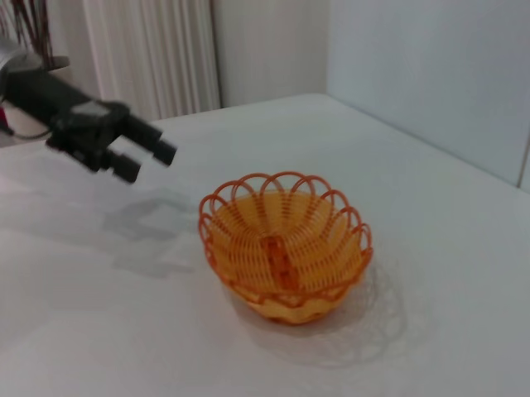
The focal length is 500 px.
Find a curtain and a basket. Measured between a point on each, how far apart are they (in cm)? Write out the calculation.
Curtain: pixel (150, 58), depth ≈ 164.5 cm
Basket: pixel (286, 249), depth ≈ 42.3 cm
Difference in the image plane ≈ 64.6 cm
Depth difference = 164.5 - 42.3 = 122.2 cm
Straight-line distance = √(difference in the image plane² + depth difference²) = √(64.6² + 122.2²) = 138.2 cm
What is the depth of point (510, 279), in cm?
38.2
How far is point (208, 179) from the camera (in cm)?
56.4
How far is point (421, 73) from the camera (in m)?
0.611
